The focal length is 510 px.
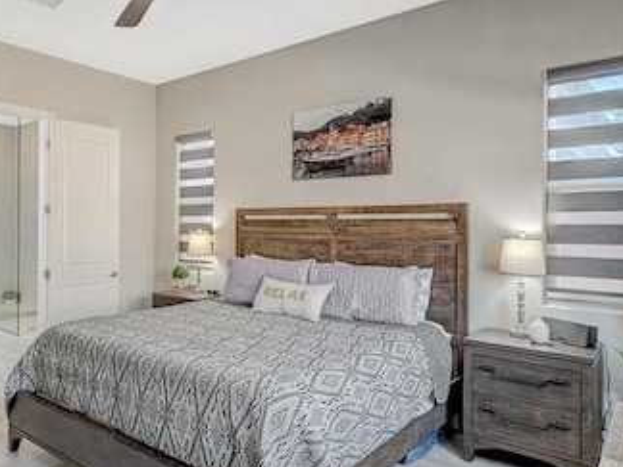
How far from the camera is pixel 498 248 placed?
3547 mm

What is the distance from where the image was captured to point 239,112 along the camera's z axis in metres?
4.82

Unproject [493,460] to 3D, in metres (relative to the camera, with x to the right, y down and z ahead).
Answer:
(1.02, 1.32, 3.23)

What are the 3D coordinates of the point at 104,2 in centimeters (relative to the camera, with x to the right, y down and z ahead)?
(-147, -162, 338)

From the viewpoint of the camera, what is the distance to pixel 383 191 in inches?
158

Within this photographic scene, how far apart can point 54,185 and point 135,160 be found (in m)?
1.03

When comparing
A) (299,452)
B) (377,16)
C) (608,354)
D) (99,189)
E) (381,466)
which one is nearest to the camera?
(299,452)

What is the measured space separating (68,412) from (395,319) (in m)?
1.98

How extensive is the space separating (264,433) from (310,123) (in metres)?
3.00

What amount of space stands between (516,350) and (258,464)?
1.78m

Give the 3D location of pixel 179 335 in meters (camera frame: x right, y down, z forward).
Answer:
(-0.74, 0.56, 2.76)

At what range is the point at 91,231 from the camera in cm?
478

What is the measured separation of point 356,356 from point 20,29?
11.8 ft

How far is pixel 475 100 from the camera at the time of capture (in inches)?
143

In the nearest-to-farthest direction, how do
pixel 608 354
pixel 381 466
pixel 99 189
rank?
pixel 381 466
pixel 608 354
pixel 99 189

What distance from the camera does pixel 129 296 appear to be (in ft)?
17.2

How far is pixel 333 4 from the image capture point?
368 cm

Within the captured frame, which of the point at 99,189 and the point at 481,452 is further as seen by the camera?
the point at 99,189

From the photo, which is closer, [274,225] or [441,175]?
[441,175]

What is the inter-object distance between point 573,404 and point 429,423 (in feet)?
2.39

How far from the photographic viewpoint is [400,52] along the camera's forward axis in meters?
3.91

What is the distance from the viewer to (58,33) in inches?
153
